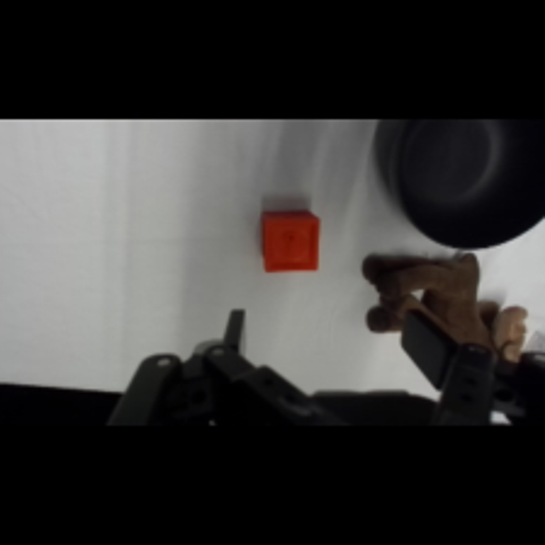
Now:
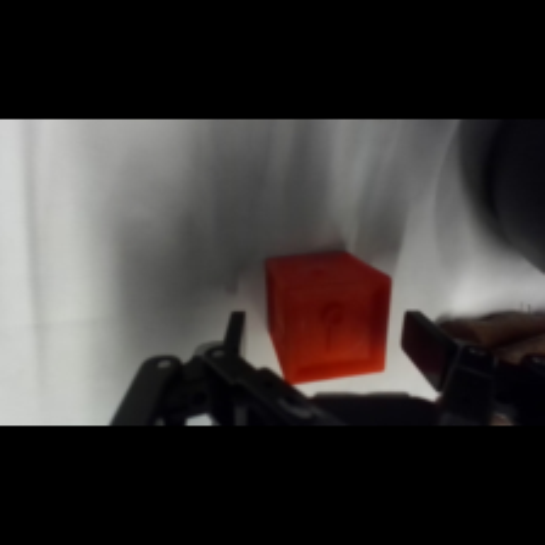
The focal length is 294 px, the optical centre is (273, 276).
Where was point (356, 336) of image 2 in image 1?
[302, 250]
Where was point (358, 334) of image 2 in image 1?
[303, 248]
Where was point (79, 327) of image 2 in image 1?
[165, 244]
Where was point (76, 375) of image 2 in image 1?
[161, 271]
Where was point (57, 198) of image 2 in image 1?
[162, 176]
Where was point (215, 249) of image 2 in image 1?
[236, 206]
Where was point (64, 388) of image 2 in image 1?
[154, 277]
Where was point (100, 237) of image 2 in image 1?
[180, 197]
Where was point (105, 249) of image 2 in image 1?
[182, 203]
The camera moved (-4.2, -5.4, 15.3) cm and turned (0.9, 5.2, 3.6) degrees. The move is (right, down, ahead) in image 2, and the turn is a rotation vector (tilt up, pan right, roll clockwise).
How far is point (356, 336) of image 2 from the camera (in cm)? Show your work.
In image 1: (302, 250)
Lens distortion: small
Corrected for the turn = (302, 250) rotated by (-0.9, -5.2, -3.6) degrees = (274, 254)
Parallax in x = 274 - 356 = -82 px
Pixels from centre = 274 - 273 = 1 px
Depth = (focal length × move right - pixels from centre × move ahead) / parallax = (294 × (-4.2) - 1 × 15.3) / (-82) = (-1234.8 - 15.3) / (-82) = -1250.1 / (-82) = 15.2 cm
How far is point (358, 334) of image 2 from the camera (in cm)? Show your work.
In image 1: (303, 248)
Lens distortion: small
Corrected for the turn = (303, 248) rotated by (-0.9, -5.2, -3.6) degrees = (275, 252)
Parallax in x = 275 - 358 = -83 px
Pixels from centre = 275 - 273 = 2 px
Depth = (focal length × move right - pixels from centre × move ahead) / parallax = (294 × (-4.2) - 2 × 15.3) / (-83) = (-1234.8 - 30.6) / (-83) = -1265.4 / (-83) = 15.2 cm
